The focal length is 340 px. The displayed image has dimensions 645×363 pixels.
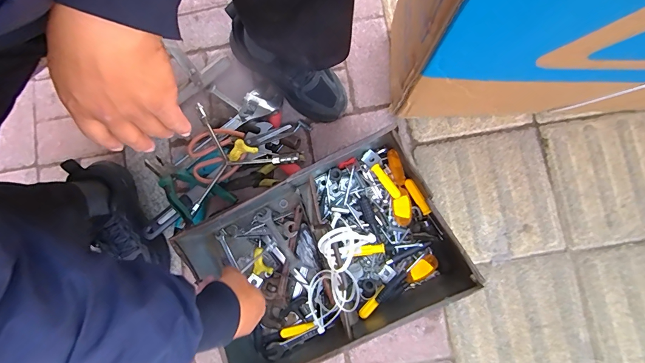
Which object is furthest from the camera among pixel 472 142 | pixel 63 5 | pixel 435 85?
pixel 472 142

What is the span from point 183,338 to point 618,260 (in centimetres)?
72.6

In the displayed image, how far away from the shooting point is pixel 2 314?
25.3cm

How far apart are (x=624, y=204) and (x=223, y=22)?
0.880 m

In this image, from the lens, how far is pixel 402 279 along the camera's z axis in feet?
2.064

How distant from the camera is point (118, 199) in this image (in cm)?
62.9

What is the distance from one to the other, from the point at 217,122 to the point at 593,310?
78.8 cm

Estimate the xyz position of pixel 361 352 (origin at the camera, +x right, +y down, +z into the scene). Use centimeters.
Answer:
(7.3, 32.4, 64.1)

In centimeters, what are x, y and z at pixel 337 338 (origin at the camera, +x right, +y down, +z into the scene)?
(2.7, 28.9, 62.6)

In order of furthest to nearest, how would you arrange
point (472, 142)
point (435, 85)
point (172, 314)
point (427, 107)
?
point (472, 142)
point (427, 107)
point (435, 85)
point (172, 314)

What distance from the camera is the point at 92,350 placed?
0.289 metres

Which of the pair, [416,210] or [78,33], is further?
[416,210]

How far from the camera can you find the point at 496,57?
37.7 cm

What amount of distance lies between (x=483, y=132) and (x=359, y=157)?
252mm

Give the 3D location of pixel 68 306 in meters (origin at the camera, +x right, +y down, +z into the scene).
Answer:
(-0.211, 0.104, 0.283)

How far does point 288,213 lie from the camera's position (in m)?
0.677

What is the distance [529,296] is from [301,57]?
58.8cm

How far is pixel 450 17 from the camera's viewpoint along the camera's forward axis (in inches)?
12.49

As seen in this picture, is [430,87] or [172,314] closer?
[172,314]

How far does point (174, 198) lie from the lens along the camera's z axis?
0.588m

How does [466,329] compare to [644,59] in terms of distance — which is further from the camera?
[466,329]

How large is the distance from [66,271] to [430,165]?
592 mm

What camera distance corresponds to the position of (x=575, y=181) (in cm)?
63.7
